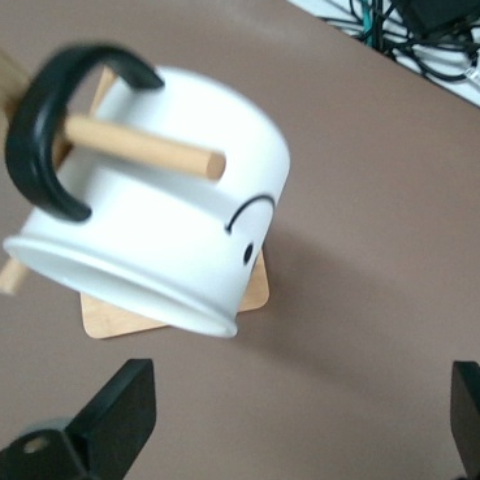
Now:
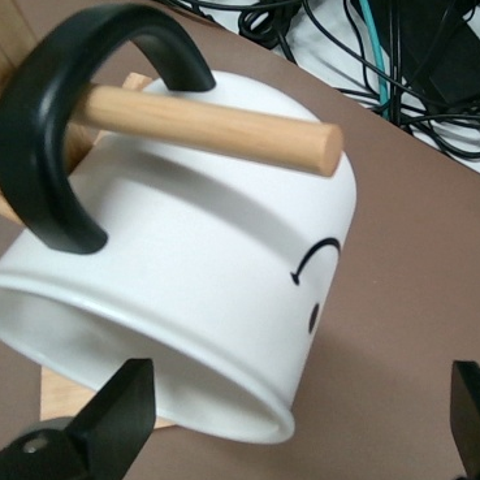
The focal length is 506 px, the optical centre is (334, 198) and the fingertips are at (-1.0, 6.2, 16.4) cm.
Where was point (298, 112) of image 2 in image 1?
[232, 101]
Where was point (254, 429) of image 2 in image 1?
[215, 329]
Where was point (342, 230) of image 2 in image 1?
[276, 186]
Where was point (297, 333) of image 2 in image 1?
[231, 268]
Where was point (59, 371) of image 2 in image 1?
[79, 291]
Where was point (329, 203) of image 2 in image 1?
[260, 168]
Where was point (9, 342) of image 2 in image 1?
[41, 273]
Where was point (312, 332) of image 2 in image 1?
[248, 264]
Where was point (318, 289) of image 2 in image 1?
[251, 234]
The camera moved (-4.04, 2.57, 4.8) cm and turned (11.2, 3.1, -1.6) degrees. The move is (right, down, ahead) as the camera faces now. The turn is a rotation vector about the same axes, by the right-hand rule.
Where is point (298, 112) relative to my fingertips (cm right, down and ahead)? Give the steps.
Same point in image 1: (232, 101)
Lens distortion: small
With the camera's turn undone = (232, 101) rotated by (-11.2, -3.1, 1.6) degrees = (207, 197)
Disparity in x = 207 − 298 = -91 px
Pixels from centre = 207 − 334 = -127 px
Depth = (focal length × move right − pixels from centre × move ahead) / disparity = (506 × (-4.04) − (-127) × 4.8) / (-91) = (-2044.24 − (-609.6)) / (-91) = -1434.64 / (-91) = 15.8 cm
Right of the camera = (x − centre x) × depth / focal length = (298 − 334) × 15.8 / 506 = -1.1 cm
Down from the camera = (y − centre y) × depth / focal length = (112 − 198) × 15.8 / 506 = -2.7 cm
Offset = (right, down, depth) − fingertips = (-1.1, -2.7, 15.8) − (-1.0, 6.2, 16.4) = (-0.1, -8.9, -0.6) cm
Between the fingers? no
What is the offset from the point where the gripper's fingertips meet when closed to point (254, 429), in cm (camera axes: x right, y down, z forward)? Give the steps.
Same point in image 1: (215, 329)
Lens distortion: small
With the camera's turn undone = (215, 329) rotated by (-11.2, -3.1, 1.6) degrees = (170, 440)
Disparity in x = 170 − 254 = -84 px
Pixels from centre = 170 − 334 = -164 px
Depth = (focal length × move right − pixels from centre × move ahead) / disparity = (506 × (-4.04) − (-164) × 4.8) / (-84) = (-2044.24 − (-787.2)) / (-84) = -1257.04 / (-84) = 15.0 cm
Right of the camera = (x − centre x) × depth / focal length = (254 − 334) × 15.0 / 506 = -2.4 cm
Down from the camera = (y − centre y) × depth / focal length = (429 − 198) × 15.0 / 506 = 6.8 cm
Offset = (right, down, depth) − fingertips = (-2.4, 6.8, 15.0) − (-1.0, 6.2, 16.4) = (-1.4, 0.6, -1.4) cm
Between the fingers? yes
